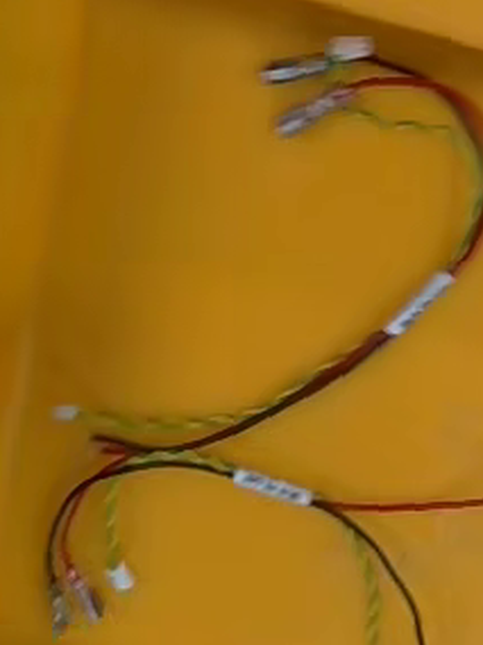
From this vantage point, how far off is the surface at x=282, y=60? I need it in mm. 230 millimetres
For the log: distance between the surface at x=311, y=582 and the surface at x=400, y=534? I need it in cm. 3.4 centimetres
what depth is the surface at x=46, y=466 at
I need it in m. 0.288 metres
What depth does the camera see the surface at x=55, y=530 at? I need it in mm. 293 millimetres
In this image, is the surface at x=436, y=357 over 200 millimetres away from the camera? yes
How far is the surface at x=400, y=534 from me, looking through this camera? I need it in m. 0.279 metres
